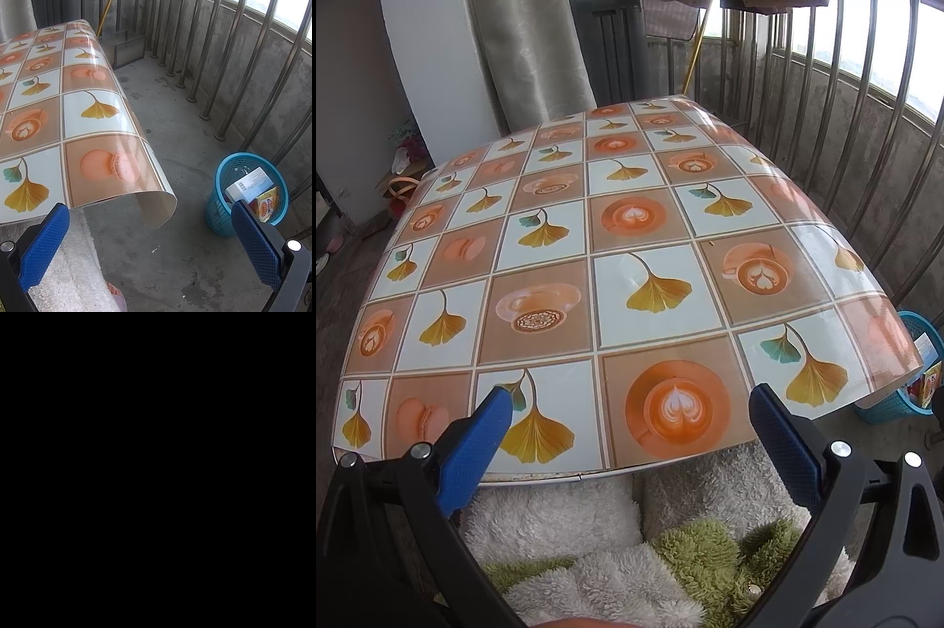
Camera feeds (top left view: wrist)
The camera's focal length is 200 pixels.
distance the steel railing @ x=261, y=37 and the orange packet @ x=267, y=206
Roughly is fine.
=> 564 mm
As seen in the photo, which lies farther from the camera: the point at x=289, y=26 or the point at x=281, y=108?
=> The point at x=281, y=108
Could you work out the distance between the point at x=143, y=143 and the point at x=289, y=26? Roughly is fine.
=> 764 mm
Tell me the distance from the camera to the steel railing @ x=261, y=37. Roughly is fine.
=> 548 mm
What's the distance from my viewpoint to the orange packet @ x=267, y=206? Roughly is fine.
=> 507 mm
